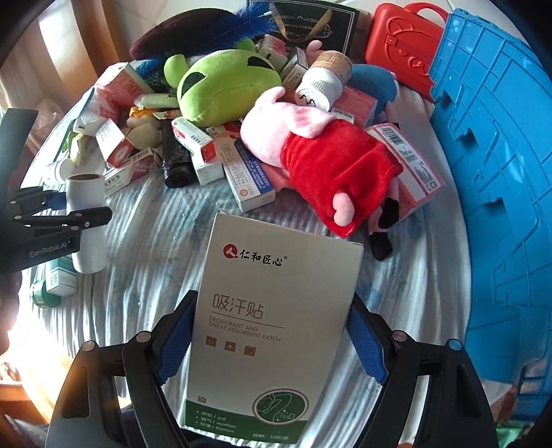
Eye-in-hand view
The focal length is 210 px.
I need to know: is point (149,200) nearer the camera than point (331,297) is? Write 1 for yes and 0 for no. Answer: 0
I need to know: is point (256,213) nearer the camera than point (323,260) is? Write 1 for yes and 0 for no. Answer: 0
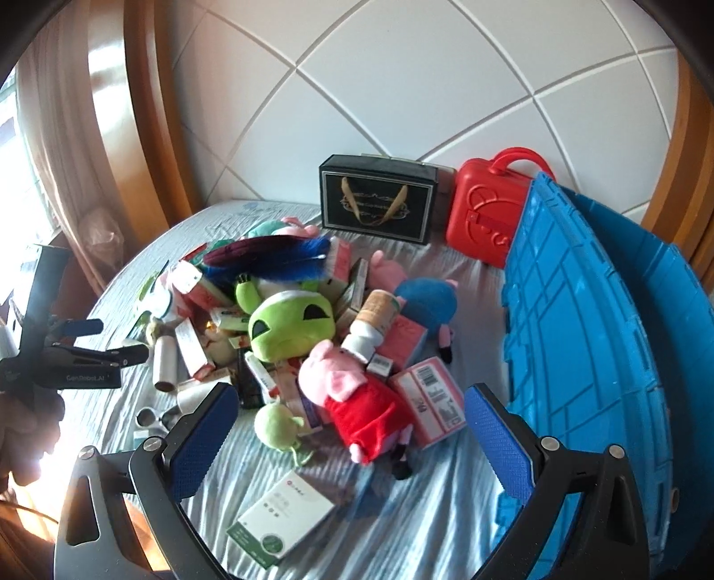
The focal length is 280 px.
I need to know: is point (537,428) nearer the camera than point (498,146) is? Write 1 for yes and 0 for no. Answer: 1
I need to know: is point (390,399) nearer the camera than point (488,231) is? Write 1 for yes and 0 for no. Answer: 1
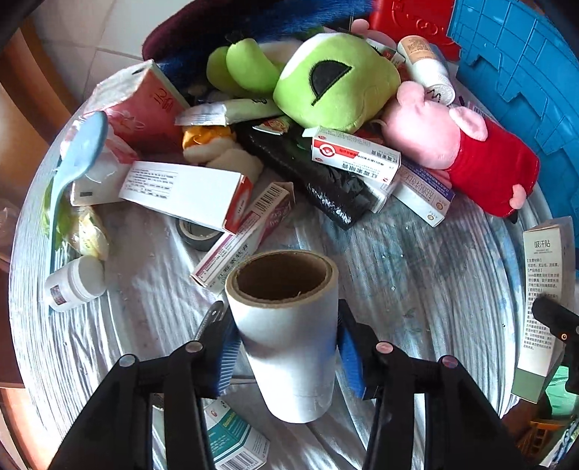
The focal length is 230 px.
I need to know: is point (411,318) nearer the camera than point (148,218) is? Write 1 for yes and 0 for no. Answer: 1
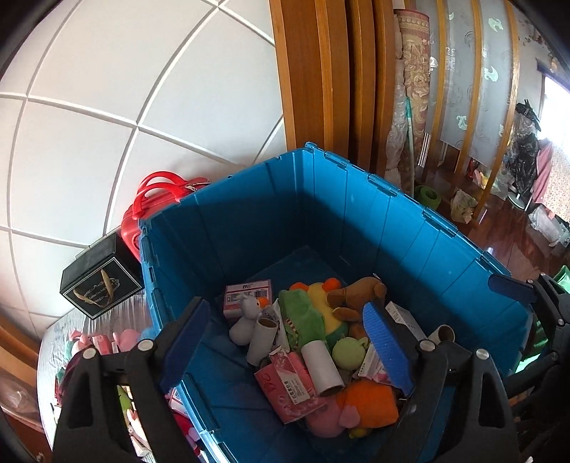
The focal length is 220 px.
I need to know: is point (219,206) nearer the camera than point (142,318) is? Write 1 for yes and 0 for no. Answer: 1
